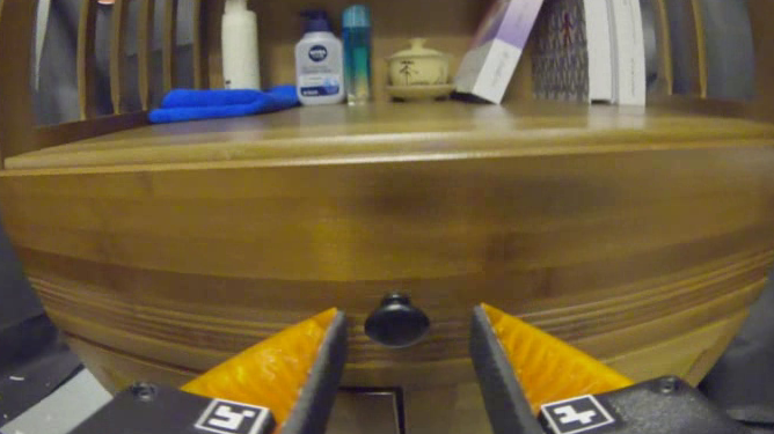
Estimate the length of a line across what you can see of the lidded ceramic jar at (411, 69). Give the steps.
True span ≈ 7.6 cm
Endpoints: (387, 69), (451, 69)
Span in pixels = 451 − 387 = 64 px
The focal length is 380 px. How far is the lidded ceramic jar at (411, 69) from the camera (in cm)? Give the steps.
Depth = focal length × true span / span in pixels = 380 × 7.6 / 64 = 45.1 cm
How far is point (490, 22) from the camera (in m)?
0.398
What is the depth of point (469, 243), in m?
0.161
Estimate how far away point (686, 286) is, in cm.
17.7
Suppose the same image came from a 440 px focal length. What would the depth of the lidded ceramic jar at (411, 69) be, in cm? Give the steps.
Depth = focal length × true span / span in pixels = 440 × 7.6 / 64 = 52.2 cm
